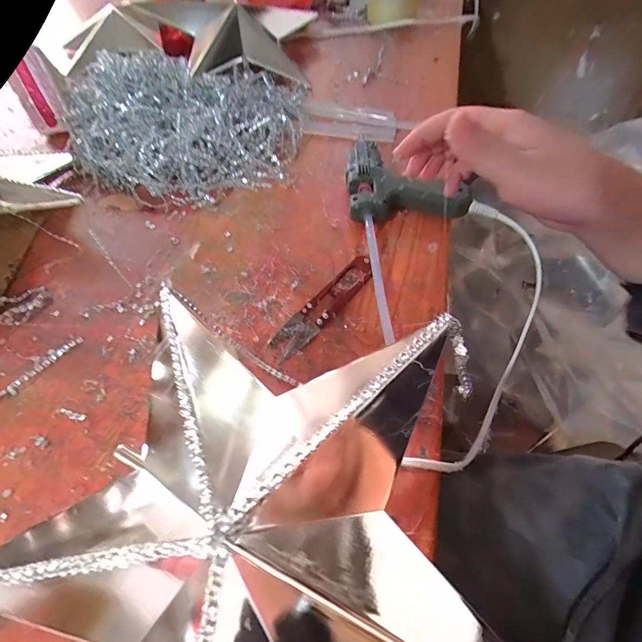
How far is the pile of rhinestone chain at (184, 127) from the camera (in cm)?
42.1
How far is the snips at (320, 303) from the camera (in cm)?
30.4
